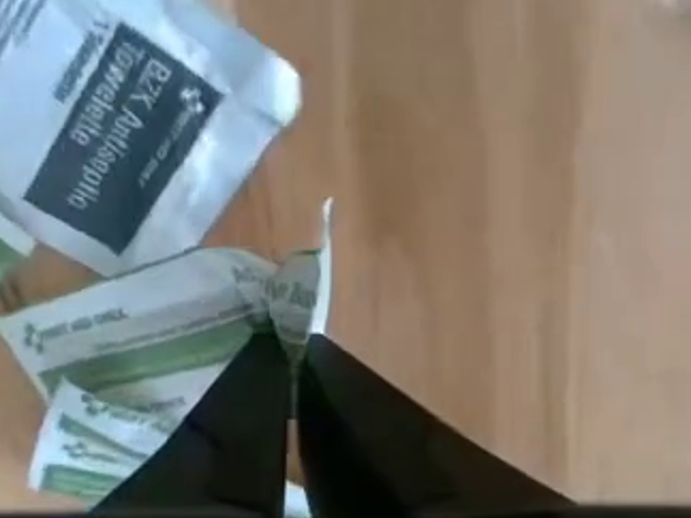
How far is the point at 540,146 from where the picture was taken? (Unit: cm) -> It's 12.2 centimetres away.
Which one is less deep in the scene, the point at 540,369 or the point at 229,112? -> the point at 229,112
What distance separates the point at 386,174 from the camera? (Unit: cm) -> The camera is 12.2 centimetres from the point at 386,174.
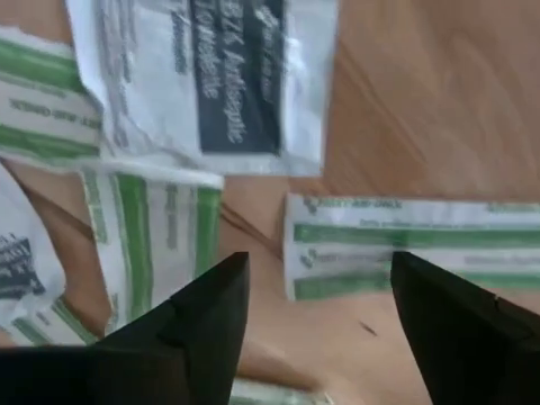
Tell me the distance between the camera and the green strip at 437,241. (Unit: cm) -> Roughly 11.1 centimetres from the viewpoint.
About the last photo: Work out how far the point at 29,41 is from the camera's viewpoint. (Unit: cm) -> I'd say 8.3 centimetres.
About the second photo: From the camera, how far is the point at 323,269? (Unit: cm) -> Its depth is about 11.9 centimetres.
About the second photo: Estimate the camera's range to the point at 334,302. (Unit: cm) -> That's 12.7 centimetres.
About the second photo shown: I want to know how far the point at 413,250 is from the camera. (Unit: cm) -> About 11.3 centimetres from the camera.
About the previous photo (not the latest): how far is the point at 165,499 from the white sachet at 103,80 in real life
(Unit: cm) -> Around 7.7 centimetres, point to point.
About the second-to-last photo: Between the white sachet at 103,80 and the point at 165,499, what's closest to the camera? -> It looks like the point at 165,499 is nearer.
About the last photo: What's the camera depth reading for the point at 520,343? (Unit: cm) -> It's roughly 5.4 centimetres from the lens.
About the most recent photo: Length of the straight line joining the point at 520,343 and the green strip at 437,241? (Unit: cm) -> Roughly 5.9 centimetres in a straight line.
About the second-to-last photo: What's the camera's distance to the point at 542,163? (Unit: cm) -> The camera is 12.4 centimetres from the point at 542,163.
